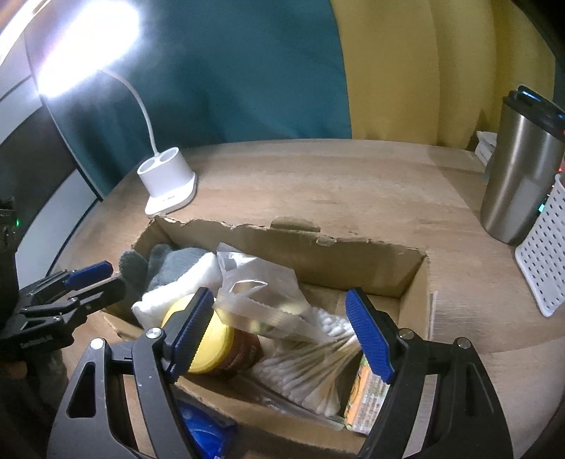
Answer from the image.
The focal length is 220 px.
Q1. Is it more than 300 mm from the camera to point (x=447, y=219)? Answer yes or no.
A1. no

Q2. What's farther from the viewpoint: point (x=331, y=341) or point (x=421, y=179)?
A2. point (x=421, y=179)

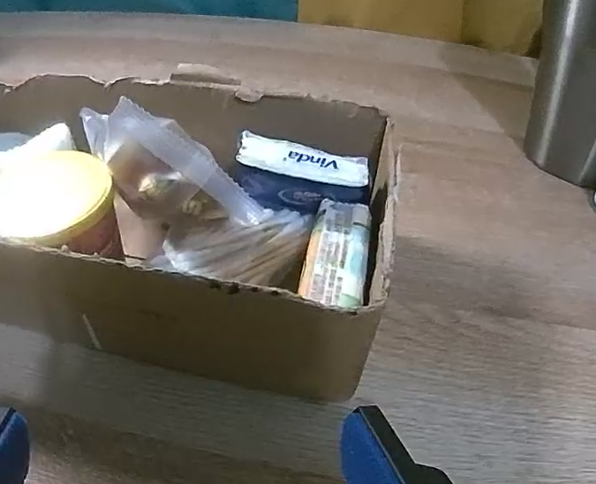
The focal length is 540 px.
Q3. Is it more than 800 mm from the camera to point (x=592, y=218)? Answer yes or no.
A3. no

Q4. What's farther from the viewpoint: point (x=182, y=371) or point (x=132, y=54)?
A4. point (x=132, y=54)

